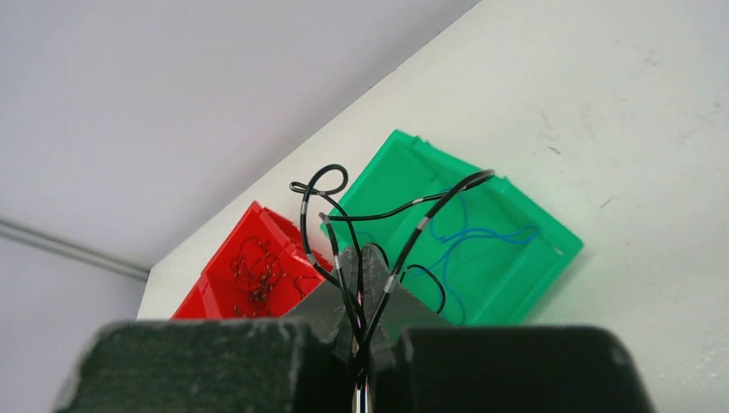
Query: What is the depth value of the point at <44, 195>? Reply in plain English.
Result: Seen from the camera, the point at <44, 195> lies at a depth of 676 millimeters.
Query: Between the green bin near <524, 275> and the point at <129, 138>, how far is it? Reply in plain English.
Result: The Euclidean distance from the point at <129, 138> to the green bin near <524, 275> measures 631 millimeters.
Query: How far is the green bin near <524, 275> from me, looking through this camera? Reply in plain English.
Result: Measured from the camera, the green bin near <524, 275> is 249 millimeters away.
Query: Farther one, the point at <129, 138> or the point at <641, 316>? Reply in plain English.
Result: From the camera's viewpoint, the farther of the point at <129, 138> and the point at <641, 316> is the point at <129, 138>.
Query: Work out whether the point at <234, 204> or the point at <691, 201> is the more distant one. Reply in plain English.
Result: Comparing the point at <691, 201> and the point at <234, 204>, the more distant object is the point at <234, 204>.
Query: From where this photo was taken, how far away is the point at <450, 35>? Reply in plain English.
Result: From the viewpoint of this photo, the point at <450, 35> is 517 millimeters away.
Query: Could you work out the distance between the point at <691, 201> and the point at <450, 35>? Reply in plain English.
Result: The estimated distance from the point at <450, 35> to the point at <691, 201> is 376 millimeters.
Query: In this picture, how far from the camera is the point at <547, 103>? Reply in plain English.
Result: From where the picture was taken, the point at <547, 103> is about 356 millimeters away.
